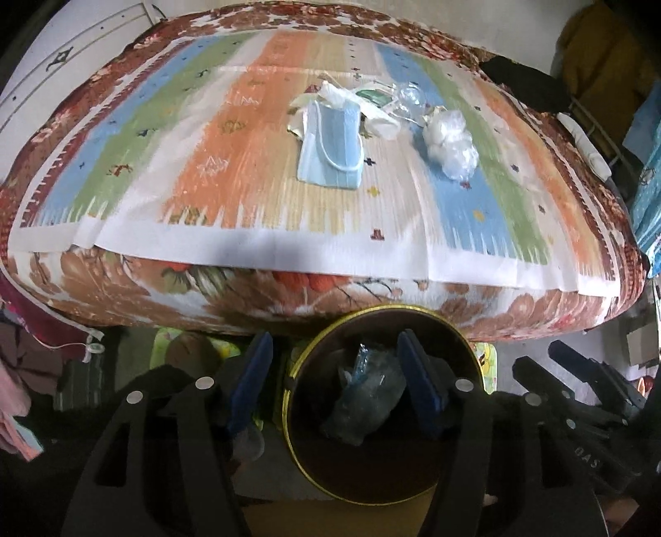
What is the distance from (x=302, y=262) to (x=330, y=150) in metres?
0.11

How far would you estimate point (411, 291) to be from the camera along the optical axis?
26.0cm

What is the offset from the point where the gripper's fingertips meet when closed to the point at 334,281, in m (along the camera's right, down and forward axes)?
(0.000, -0.026, 0.113)

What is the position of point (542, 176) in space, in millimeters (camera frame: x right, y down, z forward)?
(483, -224, 408)

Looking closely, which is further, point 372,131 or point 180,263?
point 372,131

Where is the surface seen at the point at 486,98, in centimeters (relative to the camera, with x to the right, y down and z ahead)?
(47.6, -54.8, 54.6)

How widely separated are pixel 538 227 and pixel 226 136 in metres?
0.50

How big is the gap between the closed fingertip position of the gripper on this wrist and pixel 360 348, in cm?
31.9

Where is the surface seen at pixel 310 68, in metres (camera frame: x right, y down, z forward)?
(-0.052, -0.437, 0.410)

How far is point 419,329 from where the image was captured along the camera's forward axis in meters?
0.31

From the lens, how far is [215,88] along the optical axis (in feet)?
1.11

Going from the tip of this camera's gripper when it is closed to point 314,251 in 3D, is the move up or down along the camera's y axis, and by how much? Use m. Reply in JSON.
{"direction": "up", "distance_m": 0.055}

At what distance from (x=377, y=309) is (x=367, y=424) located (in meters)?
0.24

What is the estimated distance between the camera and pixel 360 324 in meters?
0.30

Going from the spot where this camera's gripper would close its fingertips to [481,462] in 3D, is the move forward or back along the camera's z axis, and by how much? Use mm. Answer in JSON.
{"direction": "back", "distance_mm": 89}

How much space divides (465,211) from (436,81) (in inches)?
19.71

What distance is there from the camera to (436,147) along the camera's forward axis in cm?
28.2

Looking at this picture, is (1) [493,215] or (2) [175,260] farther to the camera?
(1) [493,215]

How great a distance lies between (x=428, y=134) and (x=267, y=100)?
0.843 ft

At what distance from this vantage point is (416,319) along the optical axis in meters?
0.29

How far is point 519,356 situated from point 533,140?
861 mm

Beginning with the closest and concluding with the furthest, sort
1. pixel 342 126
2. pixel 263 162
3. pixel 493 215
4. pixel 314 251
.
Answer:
pixel 342 126, pixel 314 251, pixel 263 162, pixel 493 215

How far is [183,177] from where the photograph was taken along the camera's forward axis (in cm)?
24.7

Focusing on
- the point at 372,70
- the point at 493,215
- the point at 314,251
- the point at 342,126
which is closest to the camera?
the point at 342,126

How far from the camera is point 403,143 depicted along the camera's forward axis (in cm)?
32.9

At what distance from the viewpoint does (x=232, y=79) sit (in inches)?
14.11

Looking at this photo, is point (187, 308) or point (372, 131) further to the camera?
point (372, 131)
